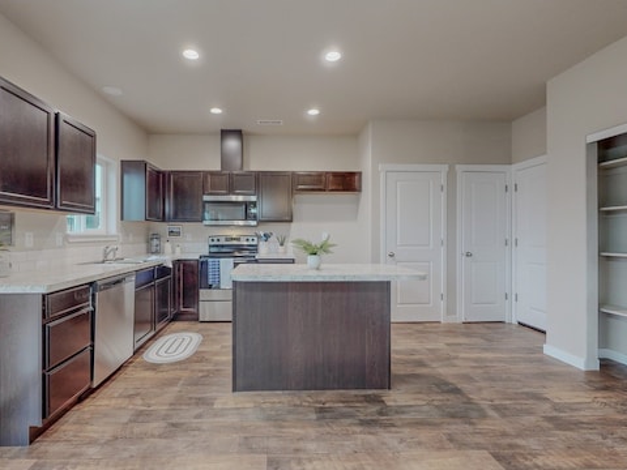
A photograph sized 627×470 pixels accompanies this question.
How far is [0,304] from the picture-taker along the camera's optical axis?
6.33 ft

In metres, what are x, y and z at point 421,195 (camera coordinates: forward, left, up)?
(5.12, -1.45, 0.54)

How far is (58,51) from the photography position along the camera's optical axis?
2.90m

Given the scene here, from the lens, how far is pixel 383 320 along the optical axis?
2.89 m

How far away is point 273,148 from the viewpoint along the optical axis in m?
5.65

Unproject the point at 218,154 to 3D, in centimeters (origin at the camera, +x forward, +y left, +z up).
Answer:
(554, 149, 125)

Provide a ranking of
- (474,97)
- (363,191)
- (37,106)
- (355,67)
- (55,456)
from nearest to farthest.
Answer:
(55,456) → (37,106) → (355,67) → (474,97) → (363,191)

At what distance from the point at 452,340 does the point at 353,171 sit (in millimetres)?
2691

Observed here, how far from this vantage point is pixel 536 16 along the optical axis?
2772mm

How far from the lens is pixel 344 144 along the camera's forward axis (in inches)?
228

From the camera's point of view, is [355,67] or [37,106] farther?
[355,67]

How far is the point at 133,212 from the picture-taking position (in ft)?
14.6

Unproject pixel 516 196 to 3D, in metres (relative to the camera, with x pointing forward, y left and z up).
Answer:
(5.18, -2.72, 0.52)

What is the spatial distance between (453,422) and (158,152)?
5.15 m

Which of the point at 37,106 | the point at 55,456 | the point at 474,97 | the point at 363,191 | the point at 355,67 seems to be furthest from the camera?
the point at 363,191

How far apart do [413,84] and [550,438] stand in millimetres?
3217

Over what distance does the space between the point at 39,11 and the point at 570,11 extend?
3.73m

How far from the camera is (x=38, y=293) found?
6.48ft

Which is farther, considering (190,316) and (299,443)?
(190,316)

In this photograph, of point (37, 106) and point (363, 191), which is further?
point (363, 191)

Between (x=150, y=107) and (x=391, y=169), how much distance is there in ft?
10.5

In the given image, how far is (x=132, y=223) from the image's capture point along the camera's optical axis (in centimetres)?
470

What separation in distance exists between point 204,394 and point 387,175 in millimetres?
3606
